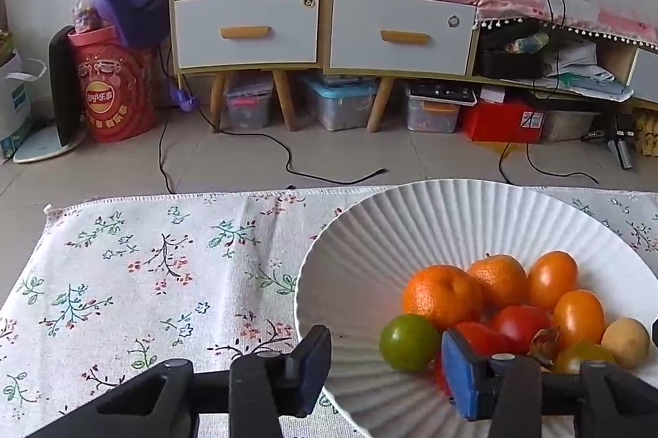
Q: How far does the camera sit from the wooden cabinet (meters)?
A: Approx. 0.912 meters.
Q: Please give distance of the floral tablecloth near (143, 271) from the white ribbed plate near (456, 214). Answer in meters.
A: Approx. 0.214 meters.
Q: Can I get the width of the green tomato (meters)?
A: Approx. 0.026 meters.
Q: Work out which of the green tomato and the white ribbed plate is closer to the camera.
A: The green tomato.
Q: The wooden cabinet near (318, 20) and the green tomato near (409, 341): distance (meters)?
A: Approx. 0.940 meters.
